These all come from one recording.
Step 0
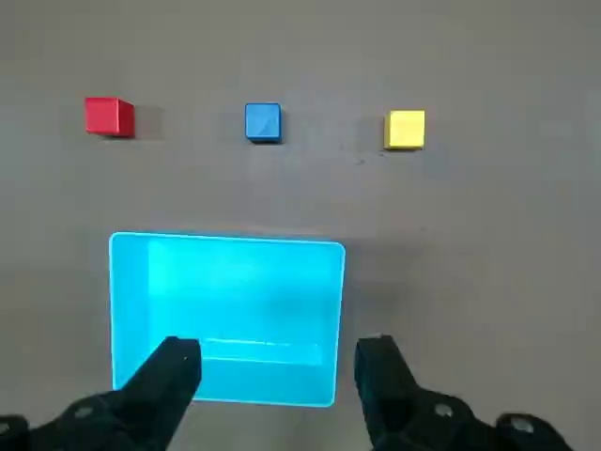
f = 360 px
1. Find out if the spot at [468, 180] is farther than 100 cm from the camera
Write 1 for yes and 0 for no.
0
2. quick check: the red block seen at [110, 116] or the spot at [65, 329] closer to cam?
red block seen at [110, 116]
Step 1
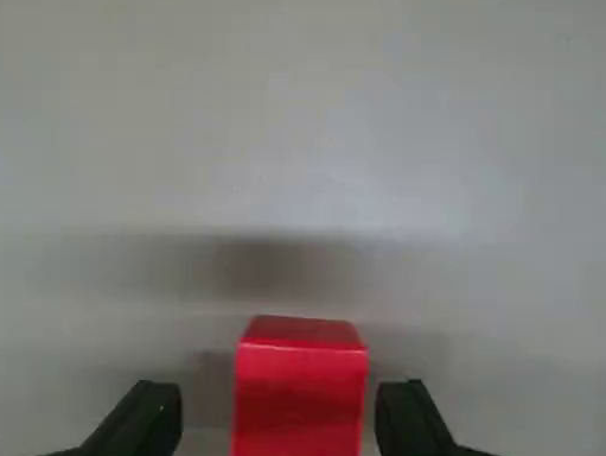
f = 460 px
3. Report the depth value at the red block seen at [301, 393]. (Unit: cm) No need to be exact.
17
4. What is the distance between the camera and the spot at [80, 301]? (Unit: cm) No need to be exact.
22
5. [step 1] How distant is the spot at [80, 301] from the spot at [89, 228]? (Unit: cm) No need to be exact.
3
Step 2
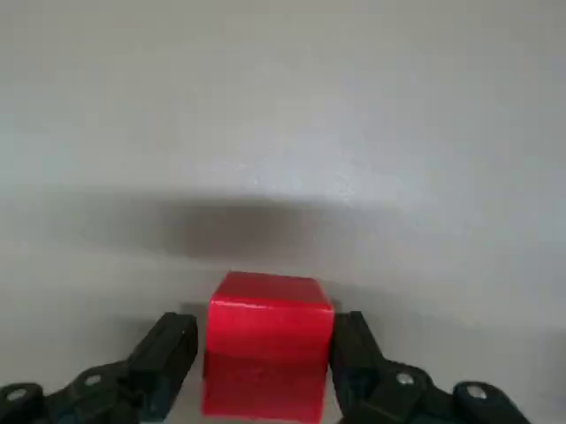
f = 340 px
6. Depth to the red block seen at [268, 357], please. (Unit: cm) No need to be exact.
13
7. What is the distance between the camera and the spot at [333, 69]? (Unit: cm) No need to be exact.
18
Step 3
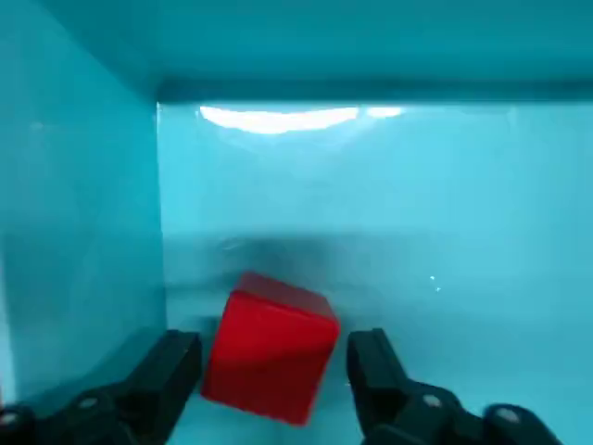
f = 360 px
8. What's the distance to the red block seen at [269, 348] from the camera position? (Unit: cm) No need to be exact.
15
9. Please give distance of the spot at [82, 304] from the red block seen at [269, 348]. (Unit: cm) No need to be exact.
7
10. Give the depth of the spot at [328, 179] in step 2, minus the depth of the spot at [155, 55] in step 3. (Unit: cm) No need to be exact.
3
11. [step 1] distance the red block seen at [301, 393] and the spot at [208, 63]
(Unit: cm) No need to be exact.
15
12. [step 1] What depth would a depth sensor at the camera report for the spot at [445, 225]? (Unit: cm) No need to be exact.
22
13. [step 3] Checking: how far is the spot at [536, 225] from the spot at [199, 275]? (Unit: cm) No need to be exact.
19
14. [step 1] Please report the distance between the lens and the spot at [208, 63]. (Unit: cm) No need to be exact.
22
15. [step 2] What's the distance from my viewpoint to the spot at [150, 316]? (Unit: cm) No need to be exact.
18
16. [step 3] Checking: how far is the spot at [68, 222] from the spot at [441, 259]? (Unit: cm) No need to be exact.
18
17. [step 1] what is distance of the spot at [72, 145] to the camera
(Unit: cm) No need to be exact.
22
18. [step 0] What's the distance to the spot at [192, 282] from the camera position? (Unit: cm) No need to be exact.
60
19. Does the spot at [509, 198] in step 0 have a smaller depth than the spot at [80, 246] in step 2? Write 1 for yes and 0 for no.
0
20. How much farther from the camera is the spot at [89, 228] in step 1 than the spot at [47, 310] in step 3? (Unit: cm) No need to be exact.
10
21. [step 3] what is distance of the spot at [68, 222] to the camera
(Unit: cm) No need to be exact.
12
